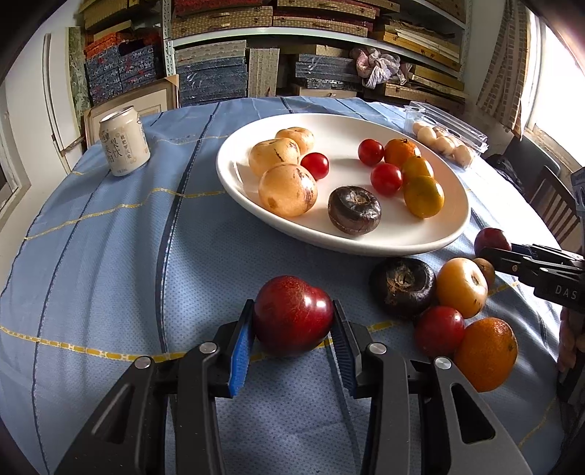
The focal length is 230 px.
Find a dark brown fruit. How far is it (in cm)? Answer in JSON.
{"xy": [354, 209], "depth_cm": 15.1}
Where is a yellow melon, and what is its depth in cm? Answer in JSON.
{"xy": [461, 287], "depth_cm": 11.1}
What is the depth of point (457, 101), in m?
0.997
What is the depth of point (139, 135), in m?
0.218
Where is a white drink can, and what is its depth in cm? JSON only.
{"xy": [124, 144], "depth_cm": 20.3}
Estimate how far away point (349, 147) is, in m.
0.269
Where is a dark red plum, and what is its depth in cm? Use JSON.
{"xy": [293, 316], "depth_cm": 9.5}
